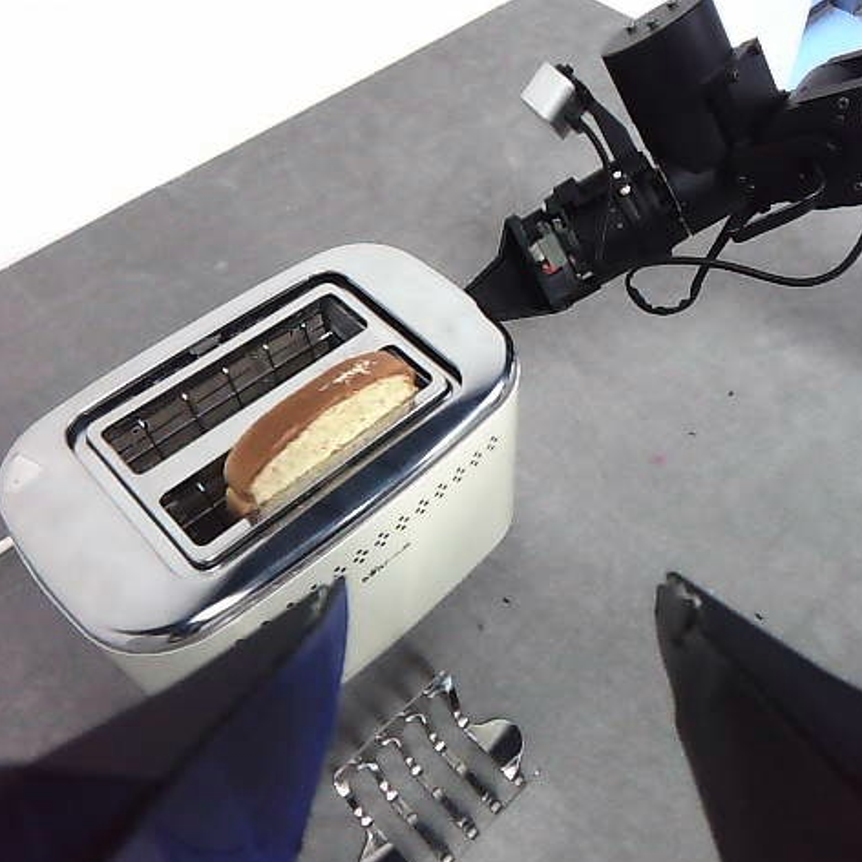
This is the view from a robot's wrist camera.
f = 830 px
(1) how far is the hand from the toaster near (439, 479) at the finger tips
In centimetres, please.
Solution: approx. 29.1 centimeters
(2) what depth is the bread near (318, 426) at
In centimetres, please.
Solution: approx. 37.2 centimeters
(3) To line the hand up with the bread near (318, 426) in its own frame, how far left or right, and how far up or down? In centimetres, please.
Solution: left: 8.4 centimeters and down: 5.5 centimeters
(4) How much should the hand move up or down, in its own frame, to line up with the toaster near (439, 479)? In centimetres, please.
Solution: down: 9.7 centimeters
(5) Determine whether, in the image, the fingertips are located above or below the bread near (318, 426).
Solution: below
